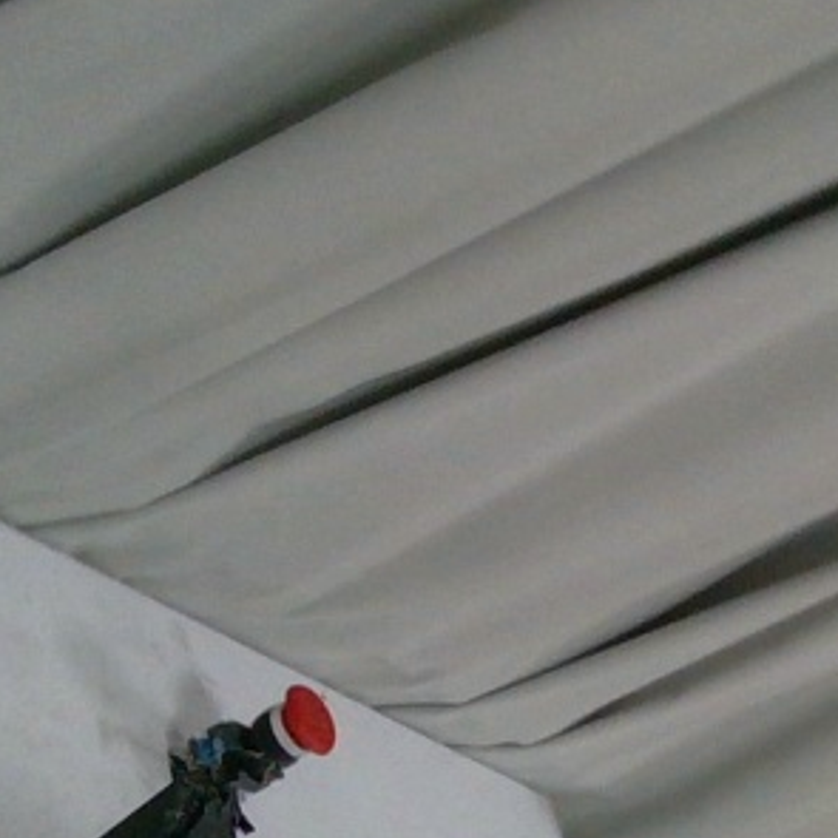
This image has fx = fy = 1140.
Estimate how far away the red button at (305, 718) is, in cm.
57.0
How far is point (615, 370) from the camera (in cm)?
54.1
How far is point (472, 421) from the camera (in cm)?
53.9
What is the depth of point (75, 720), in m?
0.516
